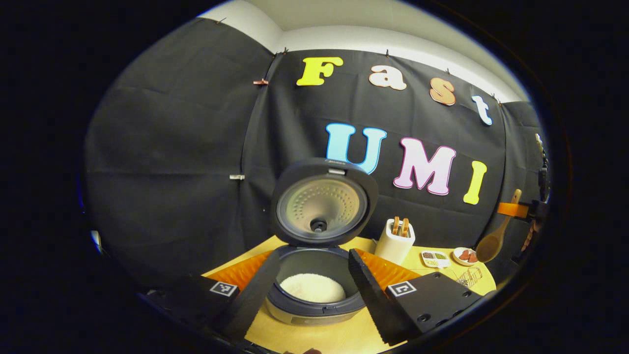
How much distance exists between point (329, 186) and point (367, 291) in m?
0.248

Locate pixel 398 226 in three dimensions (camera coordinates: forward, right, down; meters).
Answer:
(0.547, 0.333, 0.209)

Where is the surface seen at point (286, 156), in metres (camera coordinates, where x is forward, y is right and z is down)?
(0.891, -0.172, -0.163)

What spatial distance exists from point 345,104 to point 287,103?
0.372m

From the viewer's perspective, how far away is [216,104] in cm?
63.3

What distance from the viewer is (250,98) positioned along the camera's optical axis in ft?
2.819

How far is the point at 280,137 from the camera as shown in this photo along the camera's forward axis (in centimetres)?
89.7

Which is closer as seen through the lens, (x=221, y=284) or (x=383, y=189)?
(x=221, y=284)

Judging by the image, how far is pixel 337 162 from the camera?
28.1 centimetres

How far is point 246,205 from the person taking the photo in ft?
3.072

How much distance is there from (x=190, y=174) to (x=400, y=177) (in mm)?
1059

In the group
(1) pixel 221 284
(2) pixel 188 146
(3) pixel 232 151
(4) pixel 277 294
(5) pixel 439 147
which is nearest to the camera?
(1) pixel 221 284

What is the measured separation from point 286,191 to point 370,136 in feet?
2.119

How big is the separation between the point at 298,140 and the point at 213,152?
493 millimetres

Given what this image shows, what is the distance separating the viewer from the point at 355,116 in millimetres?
783

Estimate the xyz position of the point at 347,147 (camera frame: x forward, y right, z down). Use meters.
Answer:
(0.806, 0.167, -0.202)

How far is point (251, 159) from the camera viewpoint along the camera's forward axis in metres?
0.942

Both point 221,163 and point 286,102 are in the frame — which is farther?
point 286,102

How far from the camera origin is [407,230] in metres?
0.534

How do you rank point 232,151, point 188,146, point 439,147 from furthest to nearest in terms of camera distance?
point 232,151 > point 439,147 > point 188,146

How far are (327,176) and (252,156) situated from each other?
0.795 metres

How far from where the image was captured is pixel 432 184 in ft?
2.211

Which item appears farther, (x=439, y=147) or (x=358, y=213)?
(x=439, y=147)
